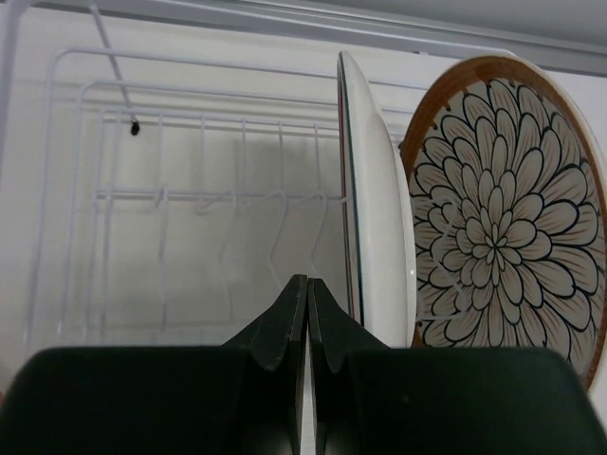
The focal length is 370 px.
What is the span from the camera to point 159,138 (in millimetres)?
297

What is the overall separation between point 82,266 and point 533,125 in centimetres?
29.6

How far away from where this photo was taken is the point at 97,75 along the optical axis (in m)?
0.298

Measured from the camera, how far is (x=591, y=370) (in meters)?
0.151

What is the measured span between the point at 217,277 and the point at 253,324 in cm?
20.2

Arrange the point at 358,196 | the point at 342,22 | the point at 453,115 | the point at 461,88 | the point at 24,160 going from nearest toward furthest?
the point at 358,196
the point at 461,88
the point at 453,115
the point at 24,160
the point at 342,22

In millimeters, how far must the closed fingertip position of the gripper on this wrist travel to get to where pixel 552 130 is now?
131

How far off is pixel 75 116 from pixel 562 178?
0.327m

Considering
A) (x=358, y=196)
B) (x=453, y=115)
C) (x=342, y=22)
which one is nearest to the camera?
(x=358, y=196)

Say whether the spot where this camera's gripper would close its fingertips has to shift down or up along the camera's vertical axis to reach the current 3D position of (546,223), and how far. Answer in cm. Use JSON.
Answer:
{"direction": "up", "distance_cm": 2.6}

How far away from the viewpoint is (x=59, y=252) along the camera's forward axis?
0.265 m

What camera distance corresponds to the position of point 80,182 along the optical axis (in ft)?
0.913

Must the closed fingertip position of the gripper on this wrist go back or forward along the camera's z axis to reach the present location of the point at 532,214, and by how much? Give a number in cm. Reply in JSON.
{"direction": "forward", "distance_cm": 4.1}

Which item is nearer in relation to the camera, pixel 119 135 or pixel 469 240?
pixel 469 240

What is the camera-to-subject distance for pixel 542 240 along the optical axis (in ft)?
0.603

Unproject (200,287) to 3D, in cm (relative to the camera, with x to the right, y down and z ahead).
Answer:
(-8.4, 4.2, 28.4)

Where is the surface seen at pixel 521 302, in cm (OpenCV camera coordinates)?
(11.4, 3.8, 20.1)

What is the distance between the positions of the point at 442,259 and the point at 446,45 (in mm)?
266

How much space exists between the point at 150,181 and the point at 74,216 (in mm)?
59

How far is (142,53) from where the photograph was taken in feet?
1.012

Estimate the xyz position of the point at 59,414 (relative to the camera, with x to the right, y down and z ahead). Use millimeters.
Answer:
(-21, 15, 30)

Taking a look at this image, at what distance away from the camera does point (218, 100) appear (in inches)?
12.54

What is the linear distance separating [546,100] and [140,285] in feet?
0.887

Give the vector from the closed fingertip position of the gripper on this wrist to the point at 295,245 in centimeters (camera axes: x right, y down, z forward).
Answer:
(-1.0, -1.1, 15.9)

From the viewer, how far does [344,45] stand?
36.6cm

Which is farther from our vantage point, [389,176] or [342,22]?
[342,22]

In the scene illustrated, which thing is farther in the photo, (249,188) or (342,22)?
(342,22)
